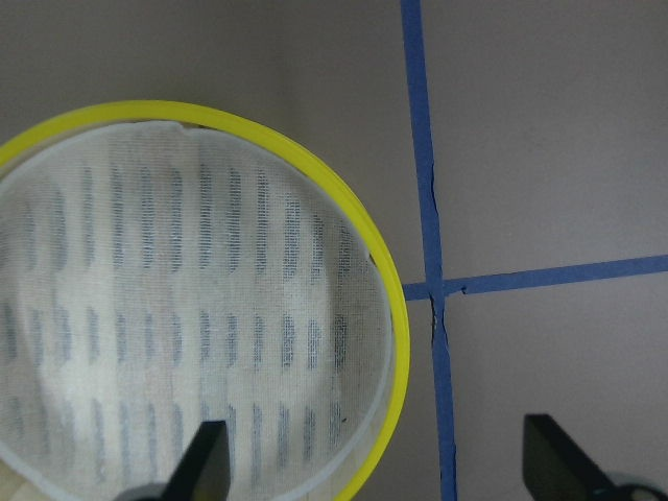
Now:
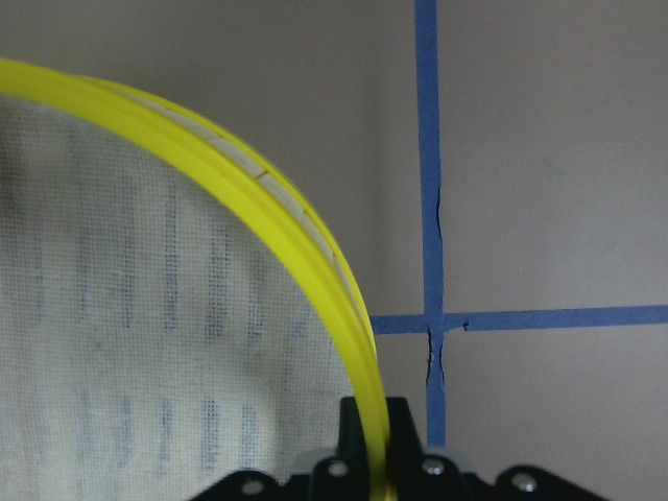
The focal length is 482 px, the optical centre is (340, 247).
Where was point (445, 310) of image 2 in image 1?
[444, 277]
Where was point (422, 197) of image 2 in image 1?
[417, 175]
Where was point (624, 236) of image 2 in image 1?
[600, 198]
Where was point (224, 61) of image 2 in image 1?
[230, 62]
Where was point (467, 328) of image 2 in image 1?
[465, 291]
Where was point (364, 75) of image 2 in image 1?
[358, 68]
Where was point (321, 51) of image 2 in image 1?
[318, 48]
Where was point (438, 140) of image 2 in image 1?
[429, 122]
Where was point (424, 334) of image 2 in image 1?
[427, 300]
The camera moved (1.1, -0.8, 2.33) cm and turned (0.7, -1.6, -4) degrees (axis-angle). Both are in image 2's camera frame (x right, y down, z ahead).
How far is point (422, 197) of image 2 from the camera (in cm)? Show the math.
Same point in image 1: (417, 175)
Lens distortion: small
Without the rotation = (417, 175) rotated by (-0.7, 1.6, 4) degrees = (435, 187)
Shift in x = 435 - 422 = 13 px
Pixels from centre = 435 - 340 = 95 px
Depth = (focal length * move right - pixels from centre * move ahead) / shift = (482 * 1.1 - 95 * 2.33) / 13 = (530.2 - 221.35) / 13 = 308.85 / 13 = 23.8 cm
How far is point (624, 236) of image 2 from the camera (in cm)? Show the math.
Same point in image 1: (600, 198)
Lens distortion: small
Without the rotation = (600, 198) rotated by (-0.7, 1.6, 4) degrees = (620, 222)
Shift in y = 222 - 236 = -14 px
Pixels from centre = 222 - 247 = -25 px
Depth = (focal length * move down - pixels from centre * move ahead) / shift = (482 * (-0.8) - (-25) * 2.33) / (-14) = (-385.6 - (-58.25)) / (-14) = -327.35 / (-14) = 23.4 cm
